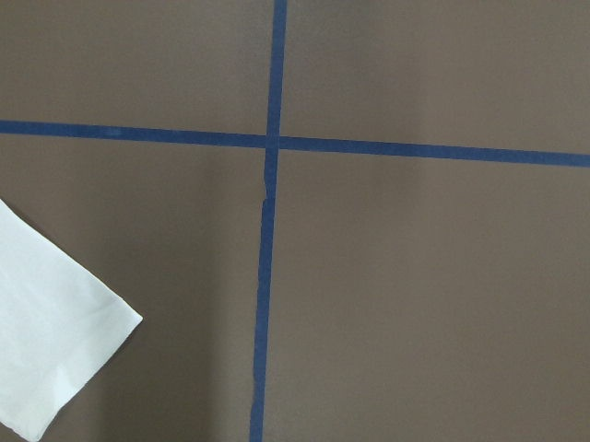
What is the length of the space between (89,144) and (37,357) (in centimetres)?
16.6

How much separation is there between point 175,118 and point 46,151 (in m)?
0.100

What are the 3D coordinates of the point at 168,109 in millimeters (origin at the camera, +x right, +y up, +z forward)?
(-98, 85, 326)

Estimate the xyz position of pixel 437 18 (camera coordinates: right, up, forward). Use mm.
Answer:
(111, 158, 334)

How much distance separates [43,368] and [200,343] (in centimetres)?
11.8

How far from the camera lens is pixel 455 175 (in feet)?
1.097

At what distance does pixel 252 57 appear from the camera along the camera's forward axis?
1.078 feet

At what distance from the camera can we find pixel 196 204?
326mm

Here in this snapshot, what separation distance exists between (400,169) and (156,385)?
25.0 cm

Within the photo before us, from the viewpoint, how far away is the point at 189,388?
0.324m

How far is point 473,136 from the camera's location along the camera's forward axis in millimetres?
335

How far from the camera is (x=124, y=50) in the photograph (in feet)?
1.065

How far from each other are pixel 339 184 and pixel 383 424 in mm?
190

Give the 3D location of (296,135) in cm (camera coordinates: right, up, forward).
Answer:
(0.0, 6.5, 32.9)

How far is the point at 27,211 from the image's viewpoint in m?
0.321

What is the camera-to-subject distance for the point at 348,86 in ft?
1.087

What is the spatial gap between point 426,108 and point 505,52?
0.258 feet

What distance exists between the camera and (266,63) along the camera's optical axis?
12.95 inches
